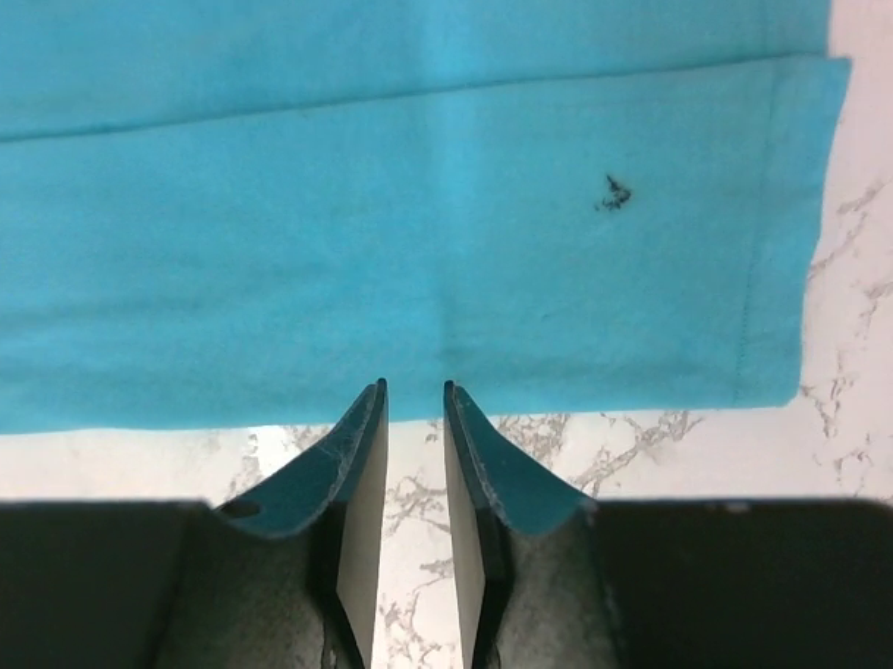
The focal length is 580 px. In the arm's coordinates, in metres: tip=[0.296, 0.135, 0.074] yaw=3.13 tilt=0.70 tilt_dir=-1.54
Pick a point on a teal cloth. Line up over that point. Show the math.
Teal cloth: at (258, 191)
Spot straight below the gripper: (420, 347)
Gap right in the picture ≈ -0.056 m
Gap up in the picture ≈ 0.056 m
Picture right, in the arm's axes = (cos(yaw), sin(yaw)) = (cos(3.13), sin(3.13)) = (-1.000, 0.012)
Picture up, in the arm's axes = (-sin(yaw), cos(yaw)) = (-0.012, -1.000)
Move = gap right × picture right + gap up × picture up = -0.056 × (-1.000, 0.012) + 0.056 × (-0.012, -1.000) = (0.055, -0.057) m
New position = tip + move = (0.296, 0.135) + (0.055, -0.057) = (0.351, 0.078) m
Length of the move = √(0.055² + (-0.057)²) = 0.079 m
Lined up before the move (within 0.02 m)? 0.079 ≥ 0.02, so no
